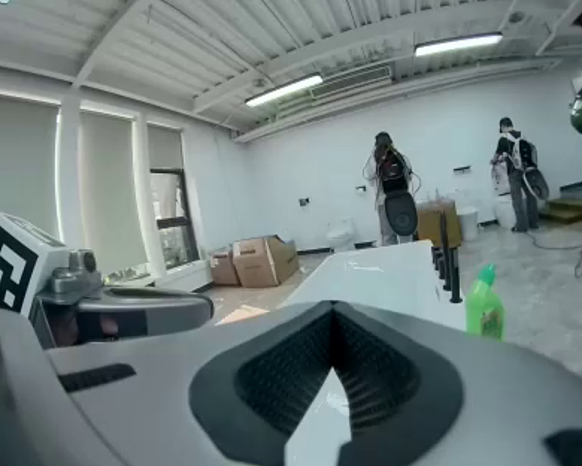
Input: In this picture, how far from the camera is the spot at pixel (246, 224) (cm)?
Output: about 422.9 cm
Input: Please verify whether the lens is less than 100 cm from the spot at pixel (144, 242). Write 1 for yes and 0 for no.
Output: 0
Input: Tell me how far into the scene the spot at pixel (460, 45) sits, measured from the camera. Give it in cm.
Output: about 155.5 cm
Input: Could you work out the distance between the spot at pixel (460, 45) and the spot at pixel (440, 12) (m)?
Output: about 0.479 m
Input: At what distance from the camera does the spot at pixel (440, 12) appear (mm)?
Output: about 1330 mm
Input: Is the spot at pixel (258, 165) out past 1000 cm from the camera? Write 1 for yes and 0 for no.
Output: 0
